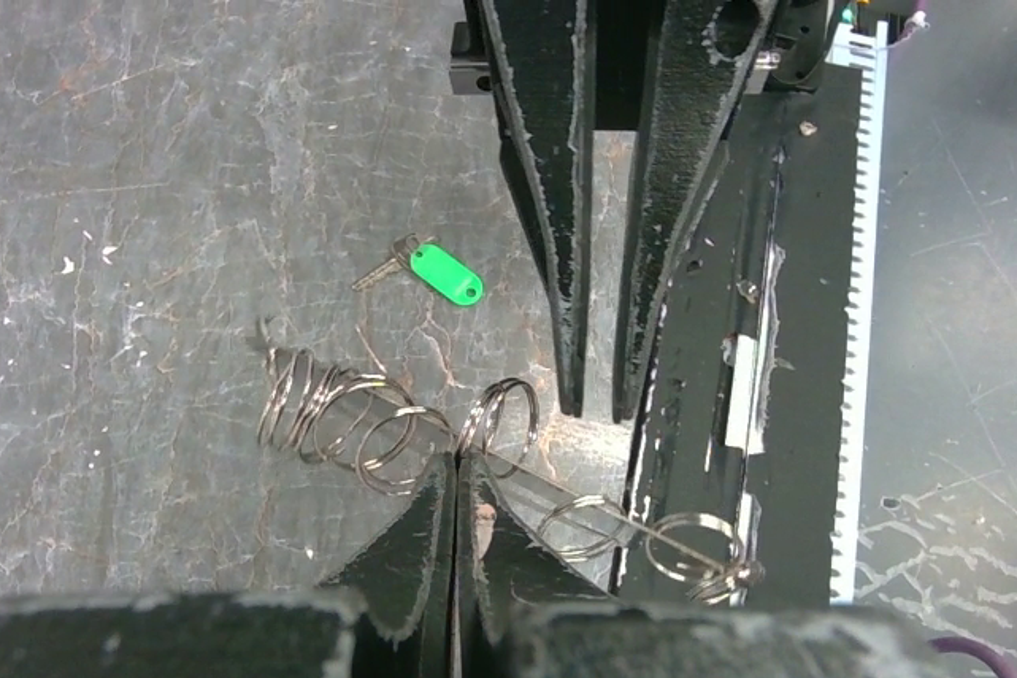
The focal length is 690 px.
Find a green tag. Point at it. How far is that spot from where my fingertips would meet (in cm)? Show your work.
Where the fingertips would meet: at (457, 469), depth ≈ 14.9 cm
Green tag: at (433, 265), depth ≈ 41.4 cm
Forward = object depth − fingertip depth = 41.4 − 14.9 = 26.5 cm
Right of the fingertips ≈ -1.8 cm
Down from the fingertips ≈ -8.9 cm
Distance = √(forward² + right² + down²) = √(26.5² + (-1.8)² + (-8.9)²) = 28.0 cm
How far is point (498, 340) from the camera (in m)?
0.405
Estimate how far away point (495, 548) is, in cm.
9.4
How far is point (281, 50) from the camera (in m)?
0.460
